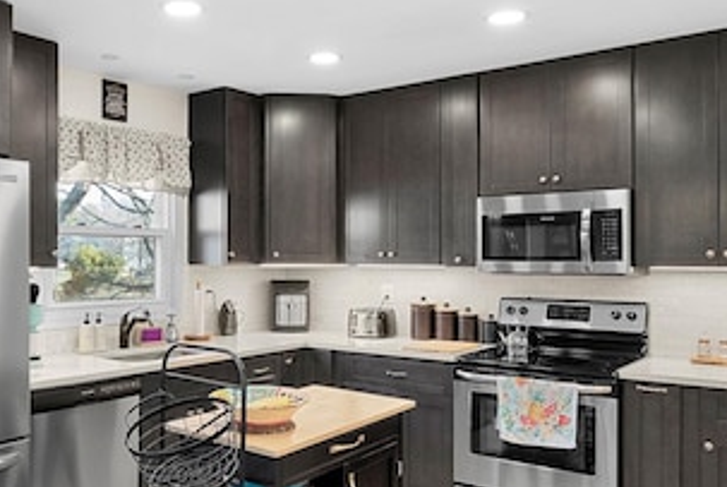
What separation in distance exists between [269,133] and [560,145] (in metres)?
1.75

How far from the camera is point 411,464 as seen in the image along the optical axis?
4.20m

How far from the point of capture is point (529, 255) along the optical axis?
14.0 feet

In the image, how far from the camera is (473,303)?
475 centimetres

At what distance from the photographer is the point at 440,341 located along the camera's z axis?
183 inches

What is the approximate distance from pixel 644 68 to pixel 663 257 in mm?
946

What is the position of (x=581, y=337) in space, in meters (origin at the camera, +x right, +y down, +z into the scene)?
(1.18, 0.53, 4.32)

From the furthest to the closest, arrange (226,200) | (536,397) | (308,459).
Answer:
(226,200), (536,397), (308,459)

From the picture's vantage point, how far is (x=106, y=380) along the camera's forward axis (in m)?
3.26

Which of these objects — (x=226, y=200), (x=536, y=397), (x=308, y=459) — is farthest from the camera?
(x=226, y=200)

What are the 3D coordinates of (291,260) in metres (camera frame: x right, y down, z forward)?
(-0.48, 0.11, 4.77)

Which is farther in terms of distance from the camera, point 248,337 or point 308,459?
point 248,337

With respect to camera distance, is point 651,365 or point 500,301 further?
point 500,301

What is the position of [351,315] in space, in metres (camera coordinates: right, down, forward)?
(-0.10, 0.48, 4.94)

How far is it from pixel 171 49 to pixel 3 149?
1173mm

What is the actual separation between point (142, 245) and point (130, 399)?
1.31 m

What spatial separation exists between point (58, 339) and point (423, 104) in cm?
257

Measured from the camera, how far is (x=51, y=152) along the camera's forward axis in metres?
3.41

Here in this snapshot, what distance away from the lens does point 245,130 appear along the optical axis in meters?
4.67

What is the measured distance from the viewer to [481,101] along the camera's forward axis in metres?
4.45

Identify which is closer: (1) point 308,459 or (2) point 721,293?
(1) point 308,459

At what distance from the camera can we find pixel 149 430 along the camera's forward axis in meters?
3.03

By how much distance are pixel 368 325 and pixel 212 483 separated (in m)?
2.89
